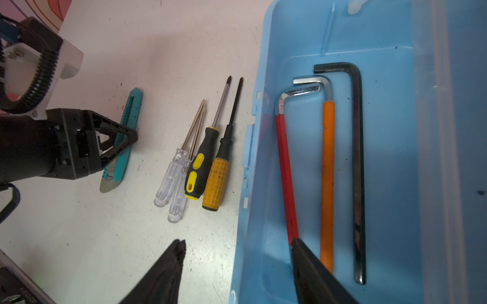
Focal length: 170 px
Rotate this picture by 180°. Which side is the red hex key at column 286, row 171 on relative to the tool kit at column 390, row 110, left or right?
right

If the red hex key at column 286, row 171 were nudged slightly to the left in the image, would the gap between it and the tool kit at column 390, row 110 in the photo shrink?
no

